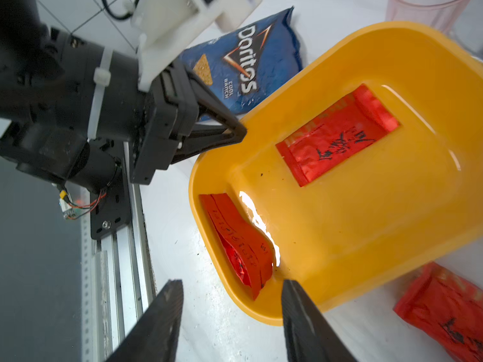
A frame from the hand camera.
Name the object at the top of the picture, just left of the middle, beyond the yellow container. It is a blue bag of Doritos chips.
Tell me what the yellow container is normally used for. It is normally used for holding or storing things.
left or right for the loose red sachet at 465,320 right
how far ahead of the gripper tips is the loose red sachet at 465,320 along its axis 4 cm
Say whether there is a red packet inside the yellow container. Yes, there is a red packet inside the yellow container.
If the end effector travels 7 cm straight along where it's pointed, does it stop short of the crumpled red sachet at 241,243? yes
